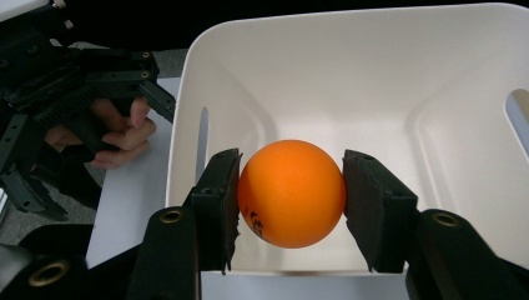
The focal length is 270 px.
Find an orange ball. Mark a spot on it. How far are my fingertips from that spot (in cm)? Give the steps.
Where the fingertips would meet: pixel (285, 165), depth ≈ 11.2 cm
Orange ball: pixel (291, 196), depth ≈ 7.8 cm
Forward = object depth − fingertip depth = 7.8 − 11.2 = -3.4 cm
Right of the fingertips ≈ -0.1 cm
Down from the fingertips ≈ 0.7 cm
Straight-line distance = √(forward² + right² + down²) = √((-3.4)² + (-0.1)² + 0.7²) = 3.5 cm
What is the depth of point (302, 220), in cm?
8.1
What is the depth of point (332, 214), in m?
0.09
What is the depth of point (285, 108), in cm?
31.3
